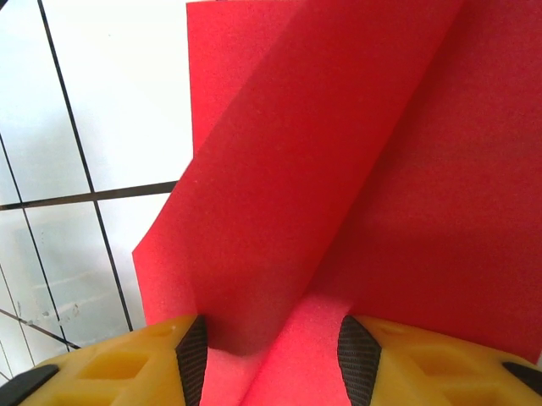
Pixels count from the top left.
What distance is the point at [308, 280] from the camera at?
The depth is 87 millimetres.
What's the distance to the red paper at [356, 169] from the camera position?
Depth: 73 millimetres.
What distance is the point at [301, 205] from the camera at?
Maybe 80 millimetres.
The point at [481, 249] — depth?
The depth is 66 millimetres.
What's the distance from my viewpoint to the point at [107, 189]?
147 millimetres from the camera.
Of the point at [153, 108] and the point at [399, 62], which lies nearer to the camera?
Should be the point at [399, 62].
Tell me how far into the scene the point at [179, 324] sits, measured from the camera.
The camera is 82 millimetres from the point at [179, 324].
